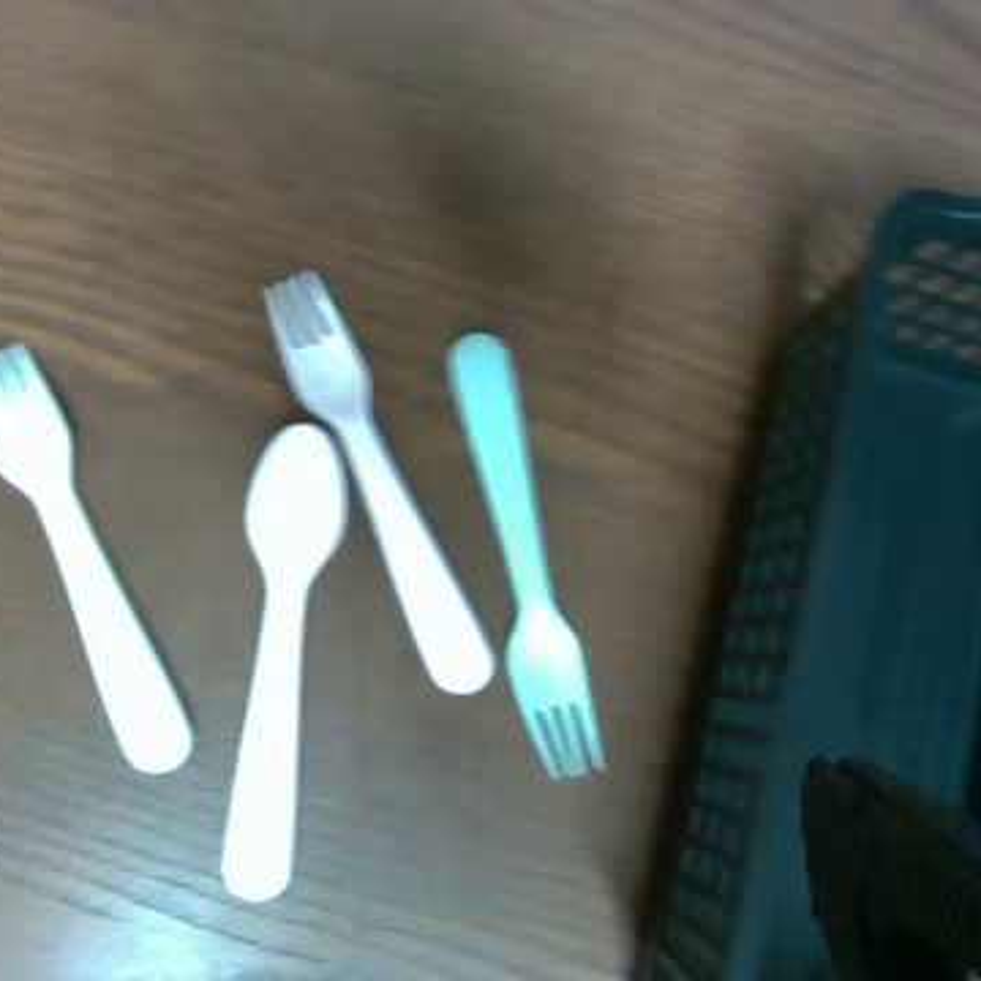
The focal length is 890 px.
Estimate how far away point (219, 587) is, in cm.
31.1
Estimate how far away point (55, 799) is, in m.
0.295
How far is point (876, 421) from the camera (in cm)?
33.9
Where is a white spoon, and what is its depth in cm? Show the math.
Position in the image: (298, 500)
Edges: (269, 896), (302, 426)
Apparent size = √((302 − 269)² + (896 − 426)²) = 471 px
Physical size ≈ 16.0 cm
Distance from the camera = focal length × physical size / apparent size = 890 × 16.0 / 471 = 30.2 cm
